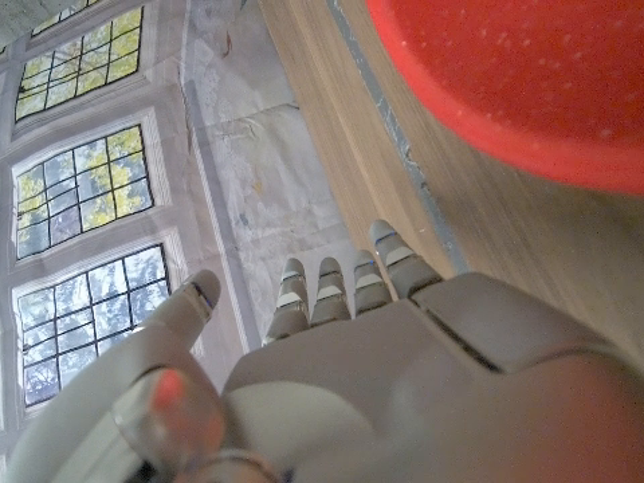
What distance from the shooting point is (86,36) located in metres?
0.591

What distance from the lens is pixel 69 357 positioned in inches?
16.17

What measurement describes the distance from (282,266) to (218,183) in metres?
0.176

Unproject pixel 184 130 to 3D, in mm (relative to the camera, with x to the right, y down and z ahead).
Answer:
(-253, -186, 518)

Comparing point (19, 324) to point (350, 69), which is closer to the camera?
point (350, 69)

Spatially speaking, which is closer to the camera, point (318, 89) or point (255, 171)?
point (318, 89)

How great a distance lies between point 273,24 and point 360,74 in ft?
1.164

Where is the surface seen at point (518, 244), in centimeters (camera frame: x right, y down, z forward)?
(9.1, 0.2, 15.8)

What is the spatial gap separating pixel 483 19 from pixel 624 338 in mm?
116

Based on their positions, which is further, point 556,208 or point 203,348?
point 203,348

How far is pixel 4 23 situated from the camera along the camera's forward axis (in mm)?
692

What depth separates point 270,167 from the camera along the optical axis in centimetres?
51.0

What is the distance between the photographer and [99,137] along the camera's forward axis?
512 millimetres

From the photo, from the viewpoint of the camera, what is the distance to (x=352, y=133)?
0.325m

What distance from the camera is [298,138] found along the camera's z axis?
1.734 feet

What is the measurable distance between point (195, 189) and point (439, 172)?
411mm

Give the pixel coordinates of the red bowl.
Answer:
(553,81)

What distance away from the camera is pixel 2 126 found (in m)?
0.531
